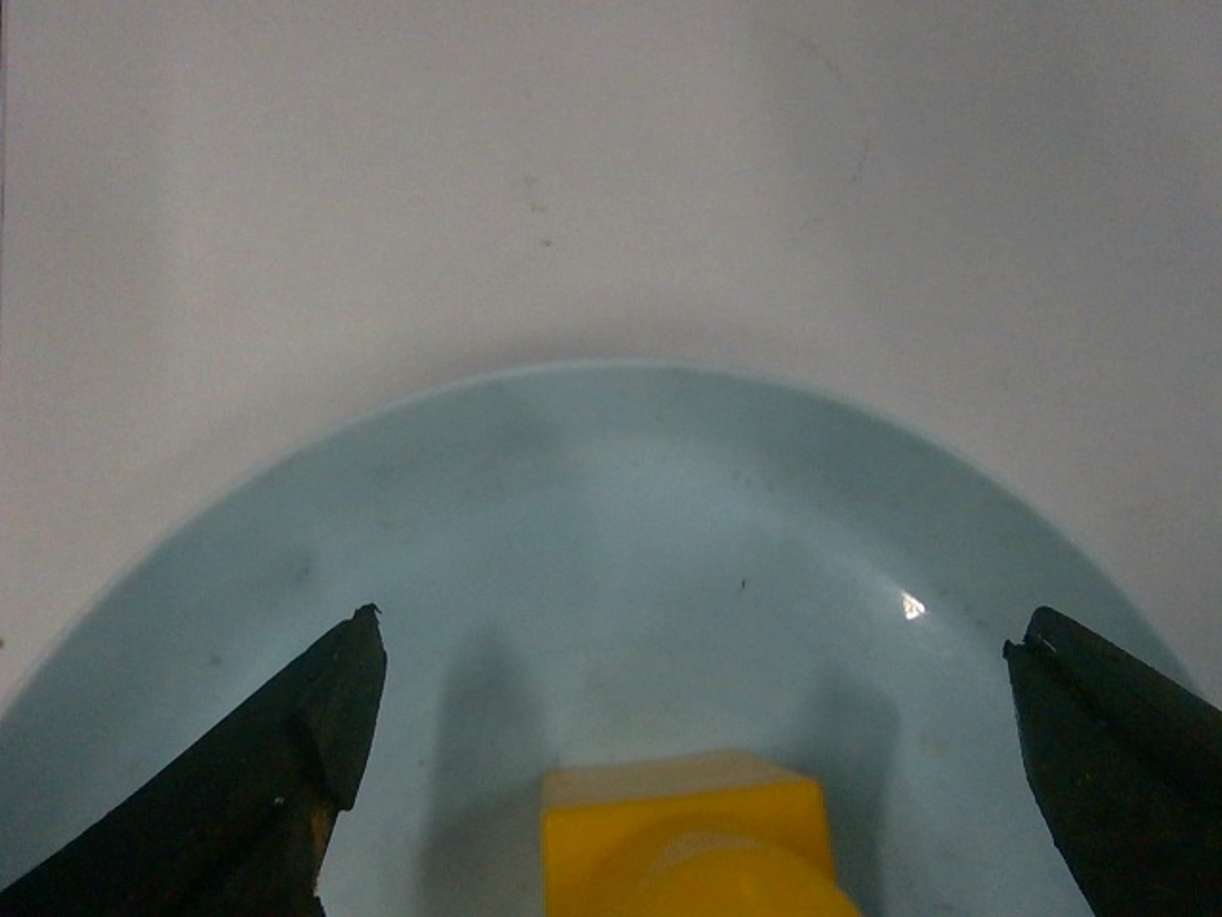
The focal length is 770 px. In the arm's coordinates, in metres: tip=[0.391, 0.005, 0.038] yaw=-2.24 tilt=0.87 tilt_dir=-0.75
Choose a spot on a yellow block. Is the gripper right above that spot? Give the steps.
Yellow block: pixel (688, 841)
Spot straight below the gripper: (669, 666)
Error right in the image ≈ -0.005 m (measured parallel to the ground, though from here the point appears right of the landing spot)
Error up in the image ≈ -0.022 m
Image right, in the arm's axes = (cos(yaw), sin(yaw)) = (cos(-2.24), sin(-2.24)) = (-0.620, -0.784)
Image up, in the arm's axes = (-sin(yaw), cos(yaw)) = (0.784, -0.620)
Move = error right * image right + error up * image up = -0.005 * (-0.620, -0.784) + (-0.022) * (0.784, -0.620) = (-0.014, 0.018) m
New position = tip + move = (0.391, 0.005) + (-0.014, 0.018) = (0.377, 0.023) m
Distance to move = sqrt((-0.014)^2 + 0.018^2) = 0.023 m
Lined up (within 0.02 m)? 0.023 >= 0.02, so no
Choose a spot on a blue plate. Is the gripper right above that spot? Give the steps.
Blue plate: pixel (631, 537)
Spot straight below the gripper: (669, 666)
Error right in the image ≈ -0.006 m
Error up in the image ≈ 0.021 m
Image right, in the arm's axes = (cos(yaw), sin(yaw)) = (cos(-2.24), sin(-2.24)) = (-0.620, -0.784)
Image up, in the arm's axes = (-sin(yaw), cos(yaw)) = (0.784, -0.620)
Move = error right * image right + error up * image up = -0.006 * (-0.620, -0.784) + 0.021 * (0.784, -0.620) = (0.020, -0.008) m
New position = tip + move = (0.391, 0.005) + (0.020, -0.008) = (0.411, -0.003) m
Distance to move = sqrt(0.020^2 + (-0.008)^2) = 0.022 m
Lined up (within 0.02 m)? 0.022 >= 0.02, so no
